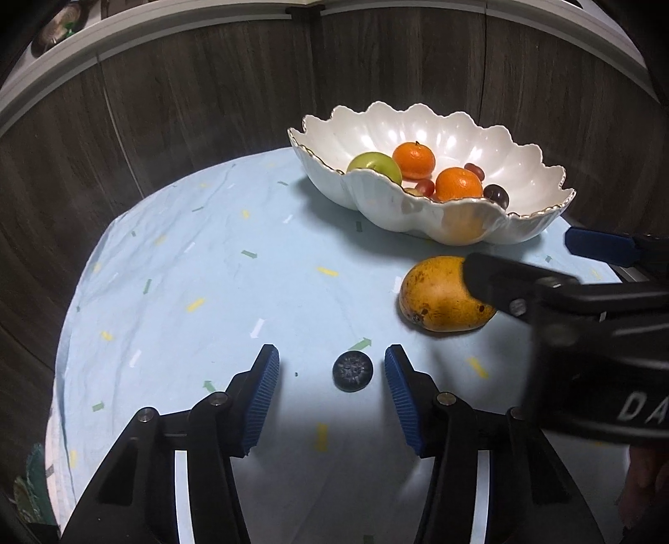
Question: How much is the distance from the blue cloth seen at (209, 268) to the blueberry seen at (352, 371) (millimeters)?
Answer: about 140 mm

Question: Which of these is closer to the viewer: the blueberry or the blue cloth?
Answer: the blueberry

Question: What would you say the width of the blueberry is (millimeters)?
Answer: about 21 mm

